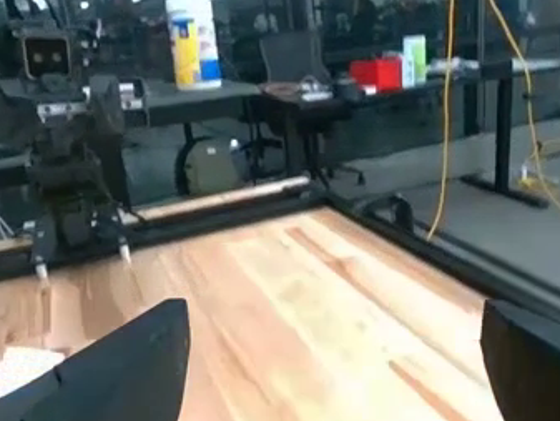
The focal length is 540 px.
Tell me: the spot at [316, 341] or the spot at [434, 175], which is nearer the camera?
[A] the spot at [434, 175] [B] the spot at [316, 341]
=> B
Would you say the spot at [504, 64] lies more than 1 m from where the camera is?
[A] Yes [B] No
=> A
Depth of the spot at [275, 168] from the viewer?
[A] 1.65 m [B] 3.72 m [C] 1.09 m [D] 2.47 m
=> B
